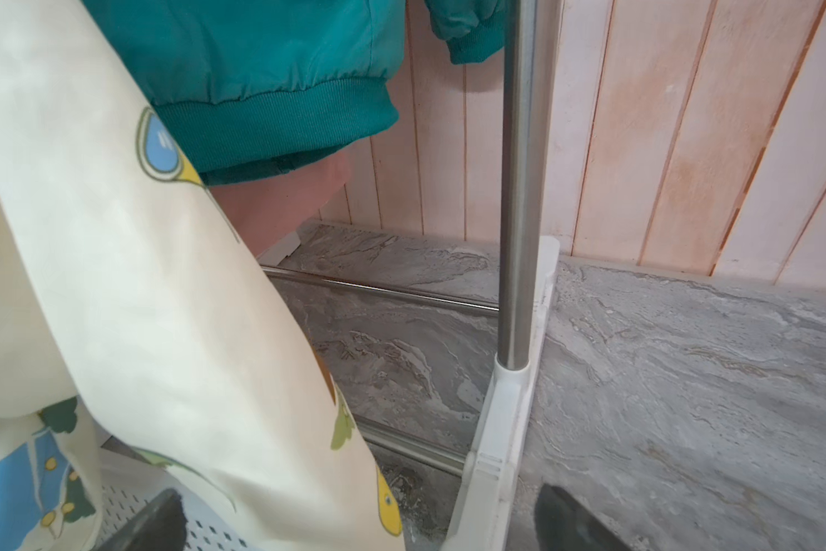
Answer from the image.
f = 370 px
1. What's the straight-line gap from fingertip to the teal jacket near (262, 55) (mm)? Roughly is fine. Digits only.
267
